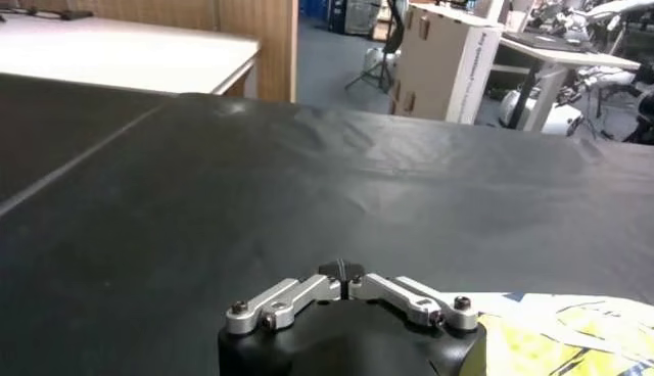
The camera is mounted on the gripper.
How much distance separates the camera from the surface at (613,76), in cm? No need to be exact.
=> The range from the camera to the surface at (613,76) is 188 cm.
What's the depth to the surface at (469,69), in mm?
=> The surface at (469,69) is at a depth of 1115 mm.
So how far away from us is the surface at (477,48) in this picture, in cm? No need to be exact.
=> The surface at (477,48) appears at a camera distance of 108 cm.
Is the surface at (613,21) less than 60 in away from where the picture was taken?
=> no
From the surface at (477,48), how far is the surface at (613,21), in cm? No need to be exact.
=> Measured in 3D, the distance from the surface at (477,48) to the surface at (613,21) is 201 cm.
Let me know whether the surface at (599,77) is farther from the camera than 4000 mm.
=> no
